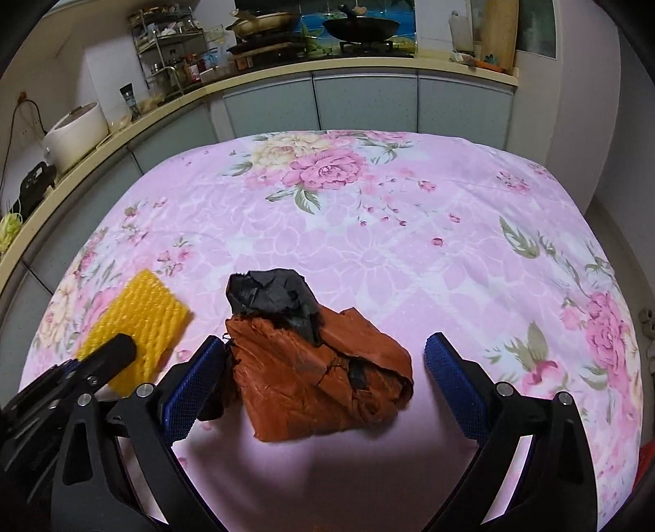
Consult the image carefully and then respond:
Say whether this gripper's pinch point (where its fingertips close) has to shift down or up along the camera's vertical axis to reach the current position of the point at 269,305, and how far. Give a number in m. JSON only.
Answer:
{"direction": "up", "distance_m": 0.023}

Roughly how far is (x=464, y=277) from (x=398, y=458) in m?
0.110

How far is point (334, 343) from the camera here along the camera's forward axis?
89 mm

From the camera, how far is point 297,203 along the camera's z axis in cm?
20.8

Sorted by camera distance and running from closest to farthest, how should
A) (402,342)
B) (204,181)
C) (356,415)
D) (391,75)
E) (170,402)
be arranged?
1. (170,402)
2. (356,415)
3. (402,342)
4. (204,181)
5. (391,75)

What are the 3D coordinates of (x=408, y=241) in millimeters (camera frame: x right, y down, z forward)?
(57, -18, 165)

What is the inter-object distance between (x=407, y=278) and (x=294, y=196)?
123mm

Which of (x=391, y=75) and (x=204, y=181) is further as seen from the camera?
(x=391, y=75)

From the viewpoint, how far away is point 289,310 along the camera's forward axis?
92 mm

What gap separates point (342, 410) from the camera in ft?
0.281

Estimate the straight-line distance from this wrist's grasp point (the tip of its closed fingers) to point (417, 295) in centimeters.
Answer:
5.7

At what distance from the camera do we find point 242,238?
0.625 ft

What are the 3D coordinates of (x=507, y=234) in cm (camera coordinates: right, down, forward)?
(14.0, -2.6, 15.5)

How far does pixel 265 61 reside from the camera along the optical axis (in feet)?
2.632

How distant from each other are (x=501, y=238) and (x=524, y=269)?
0.031 meters

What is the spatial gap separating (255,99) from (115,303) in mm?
930

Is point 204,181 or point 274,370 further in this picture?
point 204,181

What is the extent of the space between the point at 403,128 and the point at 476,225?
31.28 inches

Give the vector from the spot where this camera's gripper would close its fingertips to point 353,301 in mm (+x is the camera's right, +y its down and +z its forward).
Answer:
(15, -17, 14)

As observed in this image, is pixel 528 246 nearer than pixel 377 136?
Yes

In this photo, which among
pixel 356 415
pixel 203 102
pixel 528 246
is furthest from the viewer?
pixel 203 102

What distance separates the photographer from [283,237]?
0.605ft

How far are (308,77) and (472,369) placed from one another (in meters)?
0.934

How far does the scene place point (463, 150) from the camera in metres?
0.247

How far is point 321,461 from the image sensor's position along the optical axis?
91 mm

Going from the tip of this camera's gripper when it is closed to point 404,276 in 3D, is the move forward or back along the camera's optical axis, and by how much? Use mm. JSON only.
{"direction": "forward", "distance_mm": 19}

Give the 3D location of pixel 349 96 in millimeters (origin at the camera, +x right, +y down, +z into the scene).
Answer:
(86, -594, 723)
